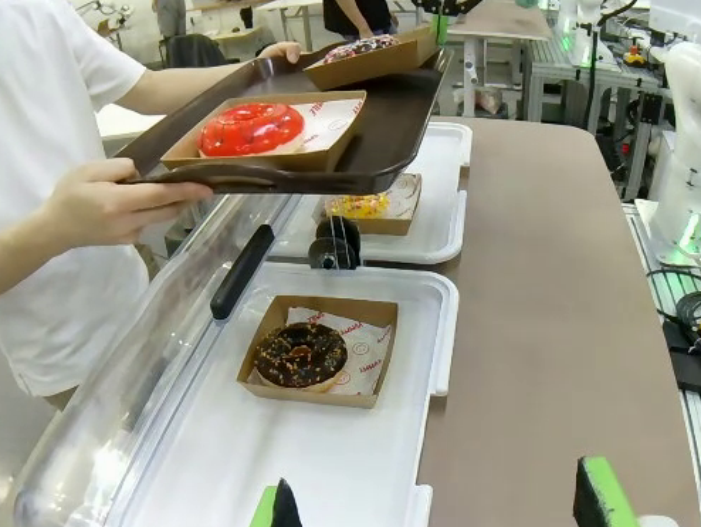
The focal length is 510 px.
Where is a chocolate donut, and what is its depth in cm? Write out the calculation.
Pixel: (300, 355)
Endpoints: (255, 351), (347, 360)
Size in the image = sqrt((347 - 255)^2 + (360 - 351)^2) = 92 px
Actual size: about 9.6 cm
Depth = focal length * actual size / size in the image = 510 * 9.6 / 92 = 53.2 cm
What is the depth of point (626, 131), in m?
2.50
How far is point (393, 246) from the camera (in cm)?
65.7
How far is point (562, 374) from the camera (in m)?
0.52
